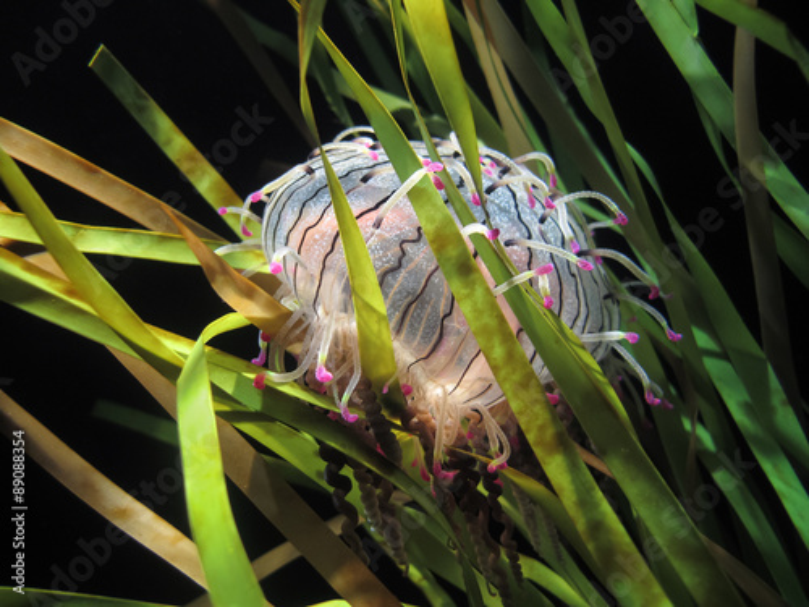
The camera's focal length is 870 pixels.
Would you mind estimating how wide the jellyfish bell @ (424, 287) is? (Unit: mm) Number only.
105
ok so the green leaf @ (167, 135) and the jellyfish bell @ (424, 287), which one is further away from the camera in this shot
green leaf
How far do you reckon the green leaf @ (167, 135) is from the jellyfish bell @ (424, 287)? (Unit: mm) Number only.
86
